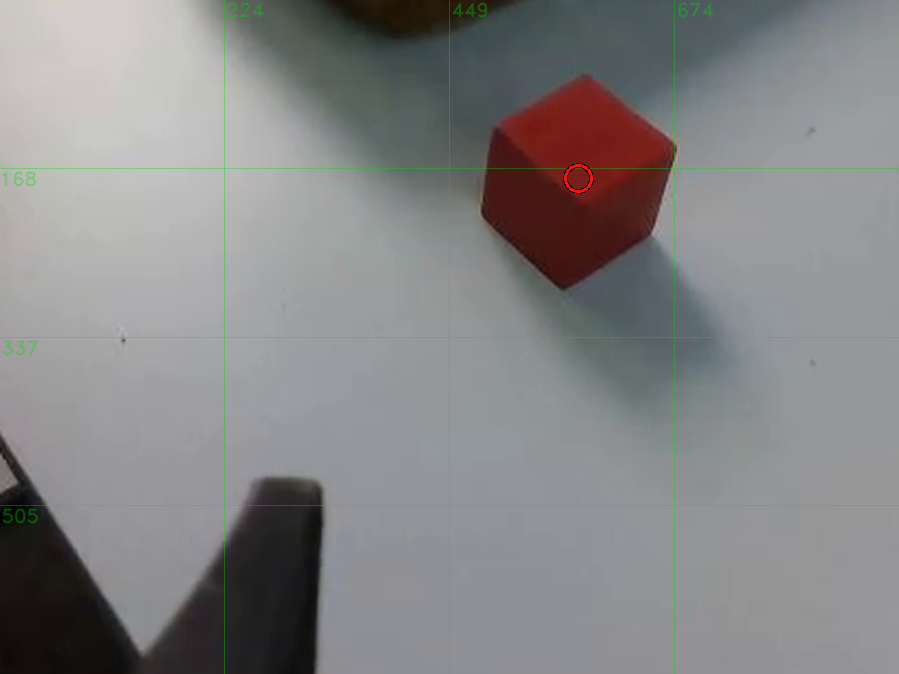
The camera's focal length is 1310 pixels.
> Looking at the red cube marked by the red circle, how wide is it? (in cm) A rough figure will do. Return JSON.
{"result_cm": 7}
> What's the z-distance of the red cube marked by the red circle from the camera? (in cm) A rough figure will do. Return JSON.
{"result_cm": 47}
